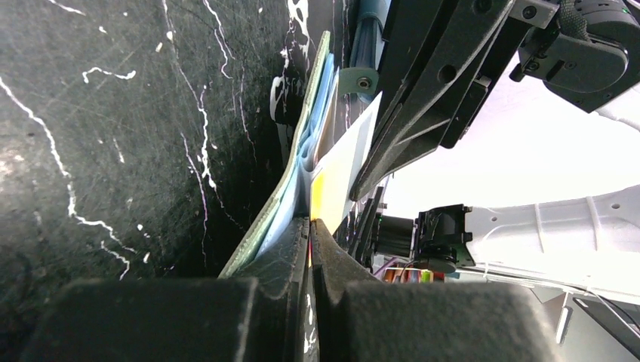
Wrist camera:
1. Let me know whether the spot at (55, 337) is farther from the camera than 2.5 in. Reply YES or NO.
NO
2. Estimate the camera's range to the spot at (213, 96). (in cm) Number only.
10.6
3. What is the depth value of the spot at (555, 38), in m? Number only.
0.207
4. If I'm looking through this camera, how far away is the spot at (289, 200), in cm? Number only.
13.0
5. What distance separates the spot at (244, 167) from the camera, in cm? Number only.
13.0
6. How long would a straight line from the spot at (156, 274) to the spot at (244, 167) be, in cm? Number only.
5.3
